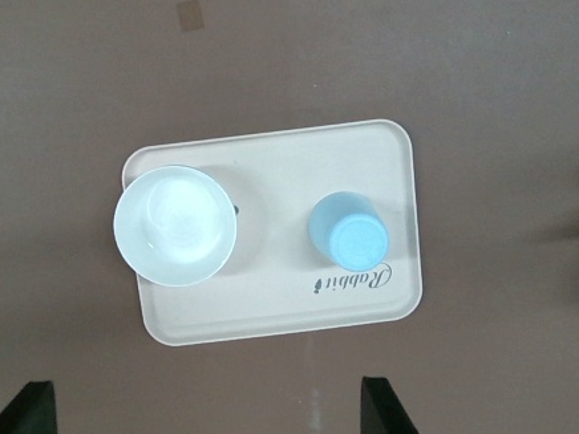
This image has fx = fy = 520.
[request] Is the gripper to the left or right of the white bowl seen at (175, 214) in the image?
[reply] right
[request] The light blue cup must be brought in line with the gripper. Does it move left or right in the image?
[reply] left
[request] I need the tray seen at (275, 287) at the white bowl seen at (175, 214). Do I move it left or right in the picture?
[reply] left
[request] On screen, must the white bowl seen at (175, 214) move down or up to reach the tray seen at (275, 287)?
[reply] down
